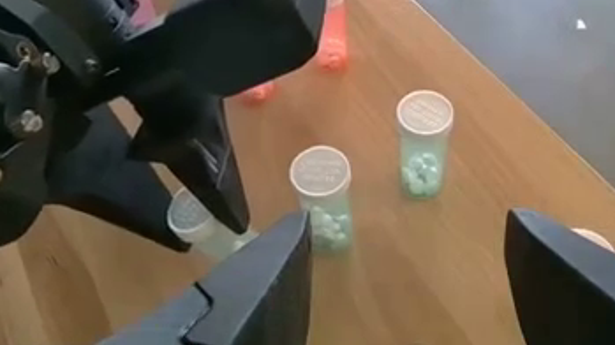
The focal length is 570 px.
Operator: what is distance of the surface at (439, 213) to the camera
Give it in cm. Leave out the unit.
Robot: 30.2
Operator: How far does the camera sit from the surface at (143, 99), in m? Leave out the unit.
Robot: 0.203
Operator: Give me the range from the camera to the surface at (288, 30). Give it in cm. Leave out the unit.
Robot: 16.9
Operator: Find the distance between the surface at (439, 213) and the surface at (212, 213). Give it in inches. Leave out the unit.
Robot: 4.9
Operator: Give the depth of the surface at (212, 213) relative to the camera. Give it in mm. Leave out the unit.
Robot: 240
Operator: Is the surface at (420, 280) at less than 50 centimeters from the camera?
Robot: Yes
